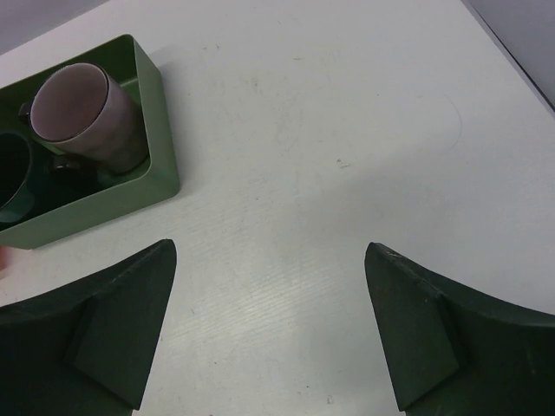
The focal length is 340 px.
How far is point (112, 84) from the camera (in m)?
0.318
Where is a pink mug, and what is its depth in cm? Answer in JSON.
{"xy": [81, 113], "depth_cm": 32.6}
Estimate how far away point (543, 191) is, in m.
0.277
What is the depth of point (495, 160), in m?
0.294
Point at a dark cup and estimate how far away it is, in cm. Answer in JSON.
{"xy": [41, 181], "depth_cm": 31.4}
